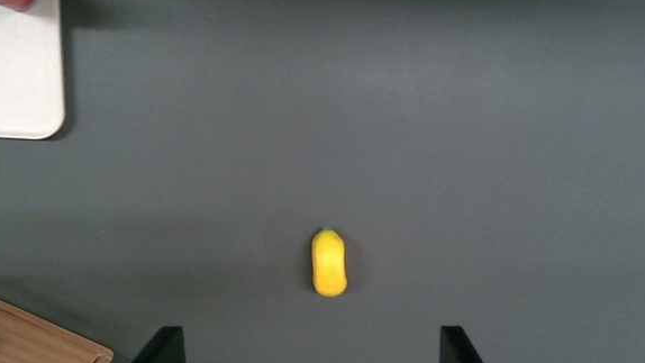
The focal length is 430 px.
- the yellow lemon at <329, 263> how wide
No need to be exact. Reply in plain English.
- About 4 cm across.
- Report the depth value at the yellow lemon at <329, 263>. No need to be exact. Reply in plain English.
- 53 cm.
- In the real world, how long is the yellow lemon at <329, 263>? No need to be exact. Reply in plain English.
- I'd guess 9 cm.
- What is the distance between the camera and the tray at <9, 72>? No need to be exact. Reply in plain English.
- About 51 cm.
